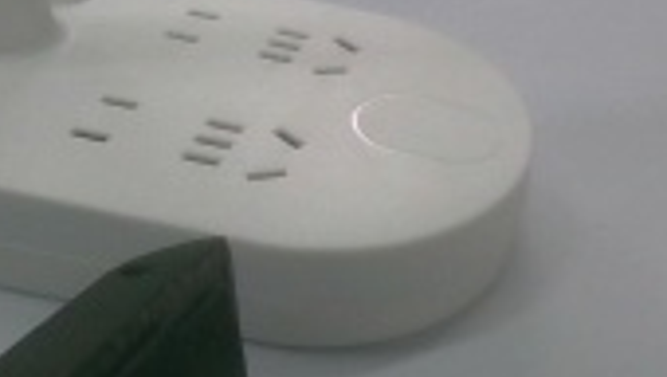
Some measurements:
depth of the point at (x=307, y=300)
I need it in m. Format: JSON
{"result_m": 0.178}
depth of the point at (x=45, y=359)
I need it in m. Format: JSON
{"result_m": 0.074}
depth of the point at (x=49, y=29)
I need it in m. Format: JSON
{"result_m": 0.221}
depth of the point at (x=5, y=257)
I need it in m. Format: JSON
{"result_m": 0.193}
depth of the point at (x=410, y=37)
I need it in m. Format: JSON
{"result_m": 0.235}
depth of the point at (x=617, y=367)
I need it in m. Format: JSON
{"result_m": 0.184}
